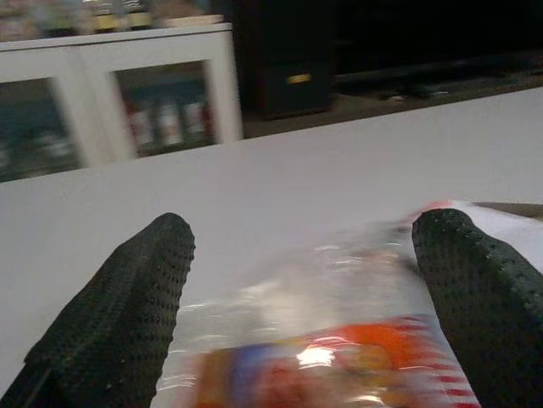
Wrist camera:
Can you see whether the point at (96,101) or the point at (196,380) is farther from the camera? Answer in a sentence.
The point at (96,101), it's more distant.
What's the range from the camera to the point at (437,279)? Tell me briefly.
About 90mm.
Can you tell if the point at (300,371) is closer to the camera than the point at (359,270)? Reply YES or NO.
YES
